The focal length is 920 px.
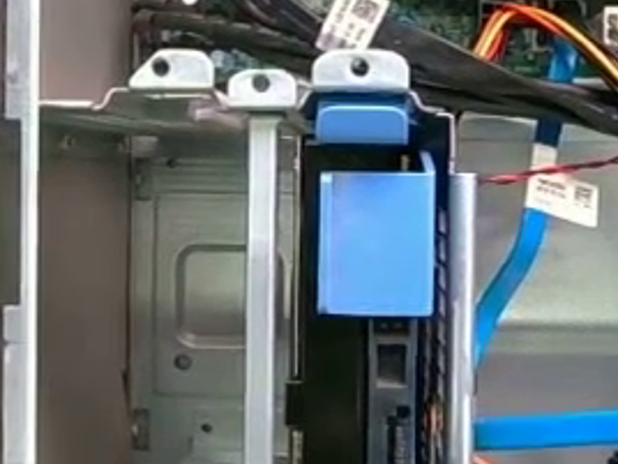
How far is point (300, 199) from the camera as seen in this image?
172 mm

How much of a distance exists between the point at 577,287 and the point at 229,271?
0.403 ft

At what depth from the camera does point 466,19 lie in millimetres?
297

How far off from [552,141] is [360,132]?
115 mm

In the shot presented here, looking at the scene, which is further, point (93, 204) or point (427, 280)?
point (93, 204)

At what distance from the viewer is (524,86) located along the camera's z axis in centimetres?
24.1

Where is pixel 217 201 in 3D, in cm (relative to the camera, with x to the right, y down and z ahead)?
(-3.1, -1.1, 32.2)

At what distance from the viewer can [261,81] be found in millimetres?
165

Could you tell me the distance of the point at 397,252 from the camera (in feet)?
0.54

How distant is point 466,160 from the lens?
0.31m

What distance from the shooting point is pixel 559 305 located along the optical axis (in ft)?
1.05

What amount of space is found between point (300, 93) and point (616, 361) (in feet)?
0.67

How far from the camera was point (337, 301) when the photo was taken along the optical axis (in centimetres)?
16.6

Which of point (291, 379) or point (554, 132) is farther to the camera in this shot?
point (554, 132)

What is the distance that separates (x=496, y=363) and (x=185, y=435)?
0.11 metres

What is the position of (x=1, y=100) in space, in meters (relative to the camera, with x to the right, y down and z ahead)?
(-0.052, -0.022, 0.157)

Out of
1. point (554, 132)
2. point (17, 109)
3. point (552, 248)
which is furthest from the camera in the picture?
point (552, 248)
